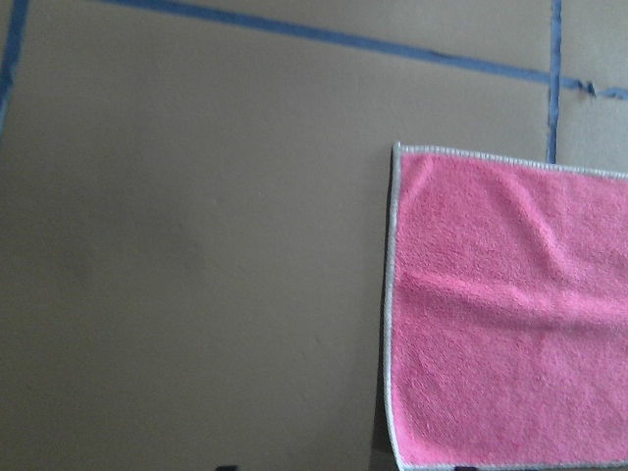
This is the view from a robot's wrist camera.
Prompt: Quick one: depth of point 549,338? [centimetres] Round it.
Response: ~35 cm

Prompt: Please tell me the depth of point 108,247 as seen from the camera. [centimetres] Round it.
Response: ~29 cm

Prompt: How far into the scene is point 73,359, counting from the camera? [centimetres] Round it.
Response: ~28 cm

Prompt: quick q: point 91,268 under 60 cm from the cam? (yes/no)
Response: yes

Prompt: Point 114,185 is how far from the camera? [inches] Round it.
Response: ~12 in

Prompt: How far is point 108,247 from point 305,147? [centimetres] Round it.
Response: ~15 cm

